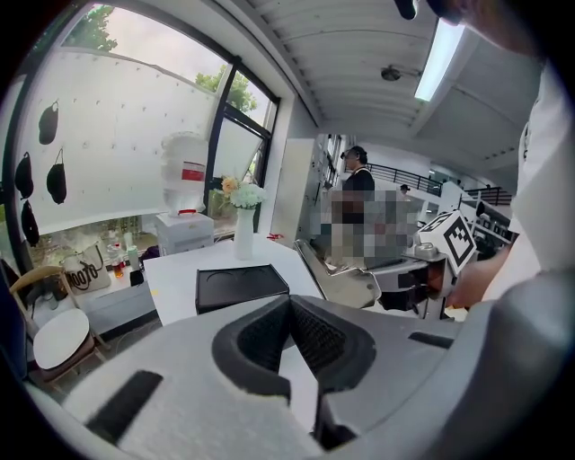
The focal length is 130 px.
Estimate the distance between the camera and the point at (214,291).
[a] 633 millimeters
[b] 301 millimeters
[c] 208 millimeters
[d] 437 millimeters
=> b
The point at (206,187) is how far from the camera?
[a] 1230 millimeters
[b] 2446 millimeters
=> a
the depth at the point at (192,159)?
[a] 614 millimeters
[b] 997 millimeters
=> a
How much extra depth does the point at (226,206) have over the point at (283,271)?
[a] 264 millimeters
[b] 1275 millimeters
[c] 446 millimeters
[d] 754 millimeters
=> b
